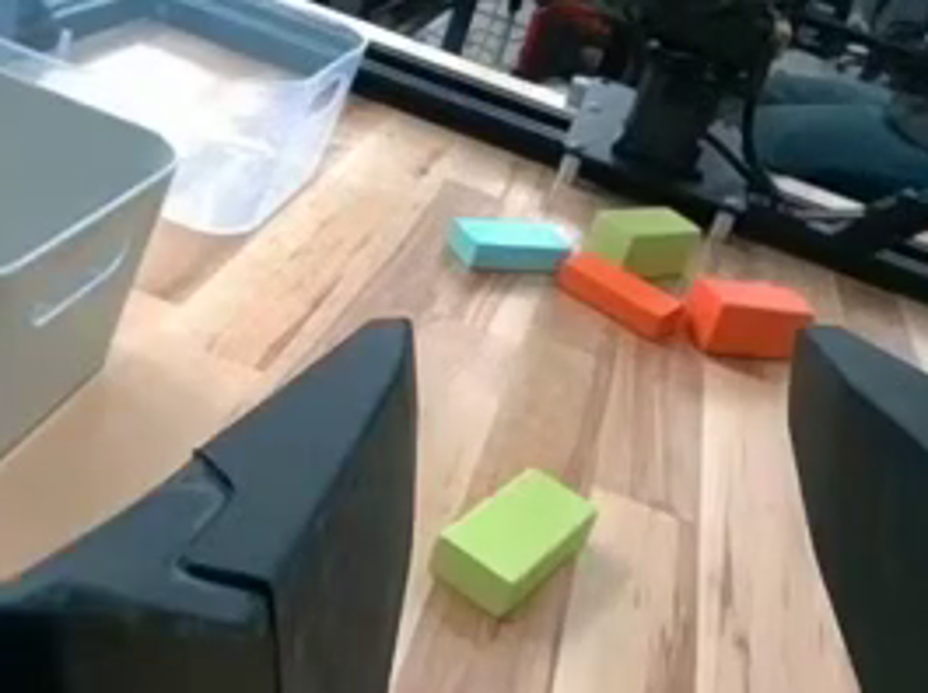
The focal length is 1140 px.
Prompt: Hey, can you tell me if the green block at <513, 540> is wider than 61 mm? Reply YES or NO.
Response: NO

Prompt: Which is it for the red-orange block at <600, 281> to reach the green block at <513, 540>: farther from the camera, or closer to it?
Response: closer

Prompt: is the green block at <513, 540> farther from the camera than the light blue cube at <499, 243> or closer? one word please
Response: closer

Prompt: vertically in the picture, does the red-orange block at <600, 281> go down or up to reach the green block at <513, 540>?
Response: down

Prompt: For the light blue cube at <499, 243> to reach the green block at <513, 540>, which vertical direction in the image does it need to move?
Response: down

